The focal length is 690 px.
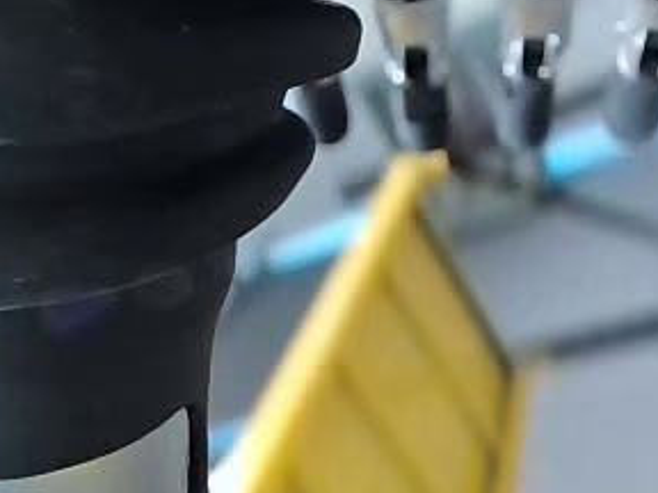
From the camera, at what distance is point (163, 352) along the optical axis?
0.088 metres

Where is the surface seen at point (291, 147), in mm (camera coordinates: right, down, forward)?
(-4, -12, 80)

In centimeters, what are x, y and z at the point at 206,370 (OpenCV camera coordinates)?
(-1.6, 1.7, 10.1)

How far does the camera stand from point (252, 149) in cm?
7.7

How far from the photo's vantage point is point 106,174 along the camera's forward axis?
2.63 inches

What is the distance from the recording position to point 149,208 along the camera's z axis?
0.069 meters

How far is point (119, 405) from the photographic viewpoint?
8.8cm

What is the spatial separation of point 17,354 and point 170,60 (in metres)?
0.037

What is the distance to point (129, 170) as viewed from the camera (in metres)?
0.068

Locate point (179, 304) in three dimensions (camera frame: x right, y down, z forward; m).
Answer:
(-0.017, 0.007, 0.086)

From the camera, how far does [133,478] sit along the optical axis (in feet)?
0.316

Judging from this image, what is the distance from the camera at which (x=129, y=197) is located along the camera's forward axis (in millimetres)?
68

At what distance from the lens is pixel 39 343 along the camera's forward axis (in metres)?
0.077
